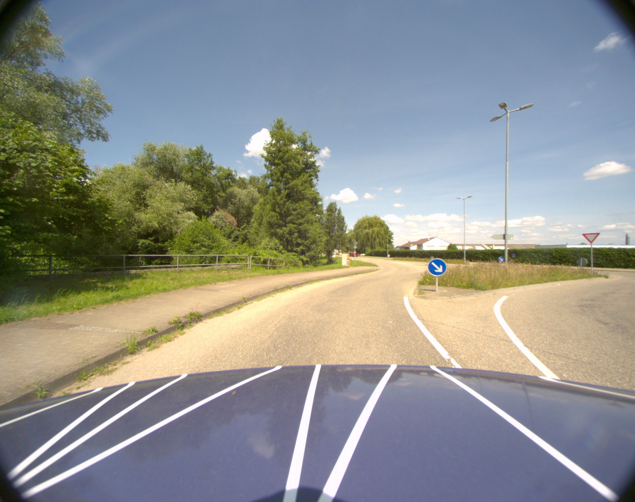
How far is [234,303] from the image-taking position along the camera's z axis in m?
6.80

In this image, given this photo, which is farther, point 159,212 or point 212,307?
point 159,212

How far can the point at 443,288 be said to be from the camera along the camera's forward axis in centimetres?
951

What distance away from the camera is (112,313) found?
5367mm

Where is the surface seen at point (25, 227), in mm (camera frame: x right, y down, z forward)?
(-7730, -683, 5887)

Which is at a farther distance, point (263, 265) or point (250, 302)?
point (263, 265)

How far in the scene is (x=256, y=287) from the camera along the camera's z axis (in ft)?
31.5

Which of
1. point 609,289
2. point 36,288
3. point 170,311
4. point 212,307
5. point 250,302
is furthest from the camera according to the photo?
point 609,289

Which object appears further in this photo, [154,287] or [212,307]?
[154,287]

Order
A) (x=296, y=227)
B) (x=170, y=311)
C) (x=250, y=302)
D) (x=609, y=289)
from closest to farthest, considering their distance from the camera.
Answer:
(x=170, y=311), (x=250, y=302), (x=609, y=289), (x=296, y=227)

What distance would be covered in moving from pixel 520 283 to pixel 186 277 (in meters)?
15.8

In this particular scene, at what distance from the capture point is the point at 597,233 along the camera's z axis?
51.5 feet

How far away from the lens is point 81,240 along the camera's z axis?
8.19 metres

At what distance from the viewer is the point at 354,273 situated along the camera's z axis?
1801cm

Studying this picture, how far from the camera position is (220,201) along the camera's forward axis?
132 ft

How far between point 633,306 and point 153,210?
34.7 m

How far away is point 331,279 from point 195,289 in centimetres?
796

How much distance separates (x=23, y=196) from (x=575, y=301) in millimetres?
17207

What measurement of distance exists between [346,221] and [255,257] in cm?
2145

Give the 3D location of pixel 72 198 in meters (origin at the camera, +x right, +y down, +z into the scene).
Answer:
(-7.84, -1.75, 7.11)

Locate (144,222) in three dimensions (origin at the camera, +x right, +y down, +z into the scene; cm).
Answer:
(-1811, -316, 2321)

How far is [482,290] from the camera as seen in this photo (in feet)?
28.3

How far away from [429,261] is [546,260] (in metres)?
15.0
